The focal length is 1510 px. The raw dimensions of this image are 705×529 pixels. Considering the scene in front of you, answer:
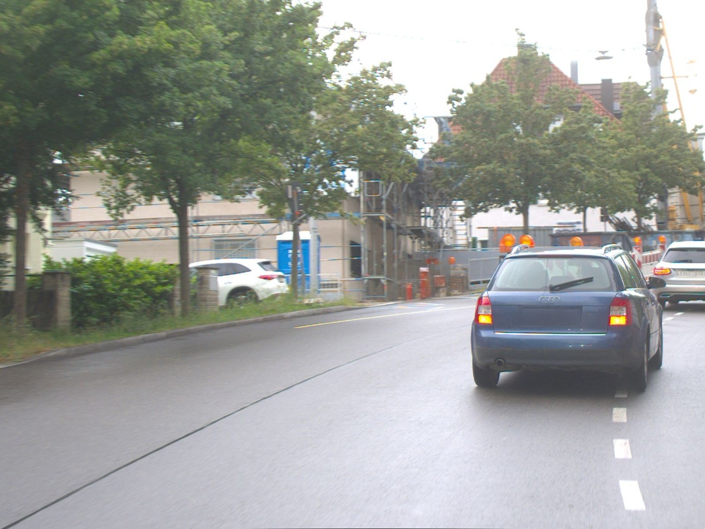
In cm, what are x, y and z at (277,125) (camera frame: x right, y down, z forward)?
(-146, -269, 2947)

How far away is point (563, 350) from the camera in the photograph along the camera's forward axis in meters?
13.8

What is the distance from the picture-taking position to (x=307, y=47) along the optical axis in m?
29.2

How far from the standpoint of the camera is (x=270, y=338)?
24762 millimetres

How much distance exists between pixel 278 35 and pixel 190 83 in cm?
851

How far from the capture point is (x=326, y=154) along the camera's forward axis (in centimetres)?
3514

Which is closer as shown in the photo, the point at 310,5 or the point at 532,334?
the point at 532,334

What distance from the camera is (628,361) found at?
1383 cm

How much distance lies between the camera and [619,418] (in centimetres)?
1334

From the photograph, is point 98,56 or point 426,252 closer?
point 98,56

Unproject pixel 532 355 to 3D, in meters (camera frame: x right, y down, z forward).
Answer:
(1.67, 0.83, 13.96)

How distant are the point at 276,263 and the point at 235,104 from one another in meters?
14.8

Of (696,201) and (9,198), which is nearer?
(9,198)

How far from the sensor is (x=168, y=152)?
90.4 feet

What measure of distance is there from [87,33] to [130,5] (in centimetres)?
118

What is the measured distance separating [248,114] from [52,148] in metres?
4.80

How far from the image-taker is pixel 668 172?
60803mm

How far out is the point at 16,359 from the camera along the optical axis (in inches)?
800

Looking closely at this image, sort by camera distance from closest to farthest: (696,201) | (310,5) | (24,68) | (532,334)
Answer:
(532,334) → (24,68) → (310,5) → (696,201)

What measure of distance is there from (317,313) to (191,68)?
32.7ft

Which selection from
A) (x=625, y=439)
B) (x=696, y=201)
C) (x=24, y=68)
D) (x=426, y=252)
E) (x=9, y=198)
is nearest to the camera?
(x=625, y=439)

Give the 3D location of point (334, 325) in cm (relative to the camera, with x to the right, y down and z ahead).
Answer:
(-33, 113, 2821)

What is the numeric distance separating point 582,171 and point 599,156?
49.8 inches
